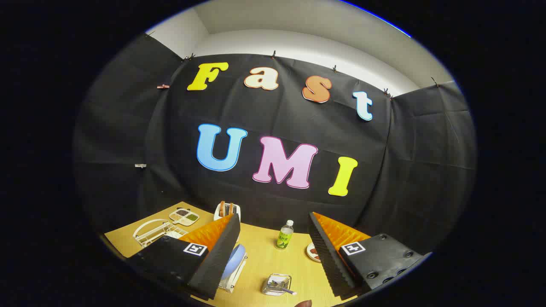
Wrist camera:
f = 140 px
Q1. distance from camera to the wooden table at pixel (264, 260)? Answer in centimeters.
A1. Roughly 43.5 cm from the viewpoint.

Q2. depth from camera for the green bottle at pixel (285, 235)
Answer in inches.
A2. 20.3 in, roughly.

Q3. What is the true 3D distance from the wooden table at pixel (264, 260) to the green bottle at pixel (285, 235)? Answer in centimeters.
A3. About 16.2 cm apart.

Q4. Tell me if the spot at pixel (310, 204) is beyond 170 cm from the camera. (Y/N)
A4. N

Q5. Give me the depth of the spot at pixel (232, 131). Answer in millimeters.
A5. It's roughly 804 mm from the lens.

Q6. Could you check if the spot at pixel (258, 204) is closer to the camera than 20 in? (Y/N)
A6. N

